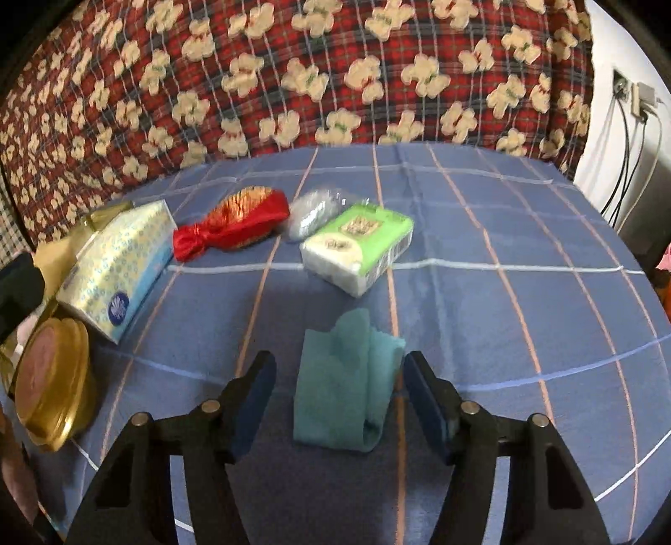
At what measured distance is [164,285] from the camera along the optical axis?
0.620 feet

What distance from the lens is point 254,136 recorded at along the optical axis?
37.3cm

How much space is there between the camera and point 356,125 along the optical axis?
1.176ft

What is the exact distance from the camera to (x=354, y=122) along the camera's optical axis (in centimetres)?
35.5

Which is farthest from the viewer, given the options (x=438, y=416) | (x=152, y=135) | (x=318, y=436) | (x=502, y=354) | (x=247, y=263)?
(x=152, y=135)

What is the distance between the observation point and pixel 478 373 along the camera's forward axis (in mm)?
121

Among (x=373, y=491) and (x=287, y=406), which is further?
(x=287, y=406)

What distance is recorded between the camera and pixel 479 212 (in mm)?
222

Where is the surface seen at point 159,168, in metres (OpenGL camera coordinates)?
(-0.364, 0.245, -0.389)

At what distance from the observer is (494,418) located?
68mm

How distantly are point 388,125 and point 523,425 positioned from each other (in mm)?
428

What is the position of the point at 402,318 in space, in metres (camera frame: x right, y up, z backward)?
(0.039, -0.018, -0.152)

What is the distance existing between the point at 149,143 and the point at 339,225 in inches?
18.27

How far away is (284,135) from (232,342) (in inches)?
14.57

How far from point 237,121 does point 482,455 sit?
0.486 meters

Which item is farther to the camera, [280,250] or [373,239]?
[280,250]

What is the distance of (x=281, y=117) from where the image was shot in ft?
1.141

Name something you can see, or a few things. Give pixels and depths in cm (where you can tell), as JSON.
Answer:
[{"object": "small clear plastic packet", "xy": [313, 214]}, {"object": "folded teal cloth", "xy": [344, 386], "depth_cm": 11.1}, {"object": "yellow-blue tissue box", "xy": [120, 268], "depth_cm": 15.2}, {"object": "green tissue pack", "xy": [357, 247], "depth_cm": 15.7}, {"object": "pink lid", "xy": [53, 386]}]
